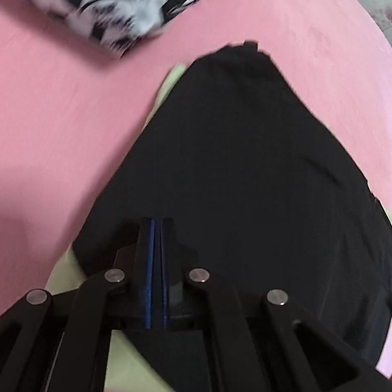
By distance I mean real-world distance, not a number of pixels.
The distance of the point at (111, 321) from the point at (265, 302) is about 4.9 cm.
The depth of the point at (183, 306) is 7.6 cm.
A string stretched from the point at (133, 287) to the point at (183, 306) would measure 1.8 cm.
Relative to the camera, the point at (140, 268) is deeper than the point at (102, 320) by 2.4 cm.
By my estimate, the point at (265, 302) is 7.5 cm from the camera.
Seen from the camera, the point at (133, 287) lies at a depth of 8.0 cm.
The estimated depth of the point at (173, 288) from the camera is 8.0 cm.
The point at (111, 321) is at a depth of 7.0 cm.
